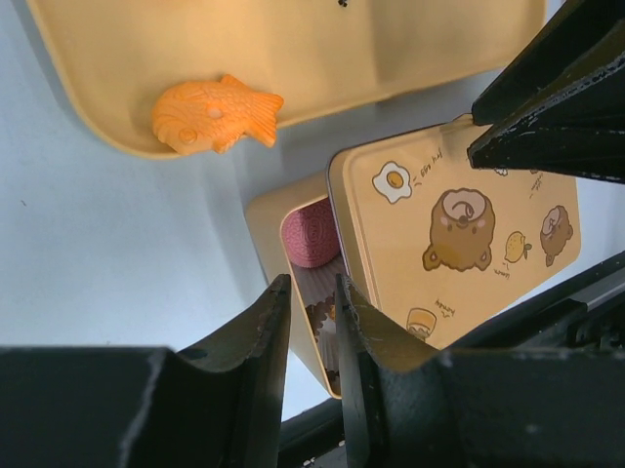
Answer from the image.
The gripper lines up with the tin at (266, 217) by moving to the left.
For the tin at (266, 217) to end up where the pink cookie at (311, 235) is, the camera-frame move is 0.022 meters to the right, 0.008 meters down and 0.026 meters forward.
